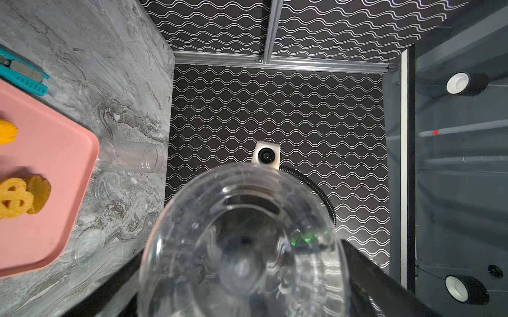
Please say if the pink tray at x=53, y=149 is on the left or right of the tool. Hmm, left.
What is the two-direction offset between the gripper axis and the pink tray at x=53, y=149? It's 32.6 cm left and 4.4 cm down.
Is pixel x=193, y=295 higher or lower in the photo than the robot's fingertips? In the photo, pixel x=193, y=295 appears lower than the robot's fingertips.
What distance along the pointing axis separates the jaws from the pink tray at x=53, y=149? Around 20.1 cm forward.
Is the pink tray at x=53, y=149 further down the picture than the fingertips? No.
